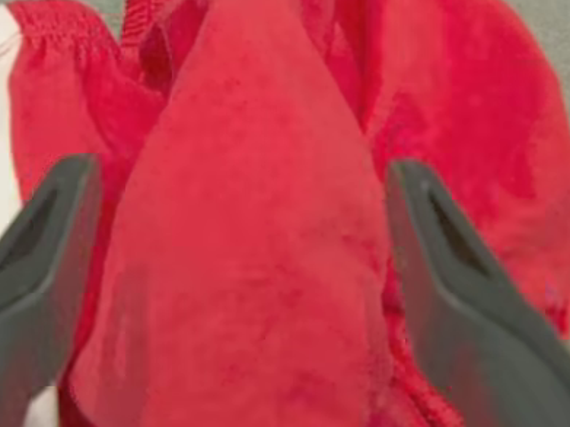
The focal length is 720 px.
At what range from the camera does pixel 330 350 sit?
130 millimetres

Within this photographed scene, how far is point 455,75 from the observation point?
0.684ft

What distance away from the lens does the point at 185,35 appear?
16.6cm

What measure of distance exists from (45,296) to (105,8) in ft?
0.73

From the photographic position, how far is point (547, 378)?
7.5cm

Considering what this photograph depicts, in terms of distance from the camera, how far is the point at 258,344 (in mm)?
129

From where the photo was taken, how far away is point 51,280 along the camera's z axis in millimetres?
79

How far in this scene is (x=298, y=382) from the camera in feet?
0.42

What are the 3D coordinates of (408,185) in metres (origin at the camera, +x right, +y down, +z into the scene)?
(0.017, -0.004, 0.101)

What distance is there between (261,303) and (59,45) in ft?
0.26

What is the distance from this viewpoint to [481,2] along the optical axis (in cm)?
21.4

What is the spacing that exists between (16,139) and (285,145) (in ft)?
0.19

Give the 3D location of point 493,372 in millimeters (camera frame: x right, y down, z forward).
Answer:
(21, 16, 77)

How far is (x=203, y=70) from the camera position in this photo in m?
0.14

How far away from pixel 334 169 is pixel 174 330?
45 mm

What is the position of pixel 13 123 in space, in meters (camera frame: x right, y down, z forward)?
(-0.059, -0.020, 0.148)
